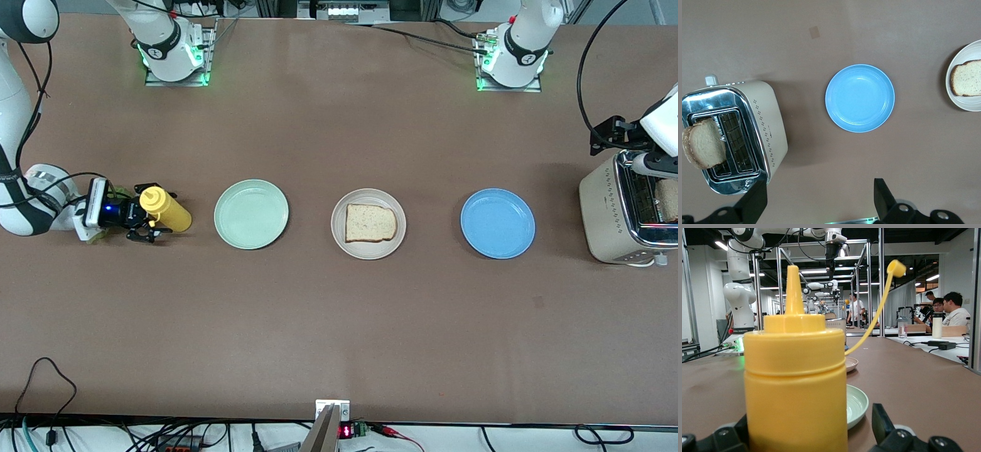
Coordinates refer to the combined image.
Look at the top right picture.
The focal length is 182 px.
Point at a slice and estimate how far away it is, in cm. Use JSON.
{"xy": [702, 145], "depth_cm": 36.5}
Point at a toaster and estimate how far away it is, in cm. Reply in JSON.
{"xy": [768, 126], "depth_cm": 44.0}
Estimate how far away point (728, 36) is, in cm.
50.7
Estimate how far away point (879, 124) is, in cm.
54.2
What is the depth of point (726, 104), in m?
0.365
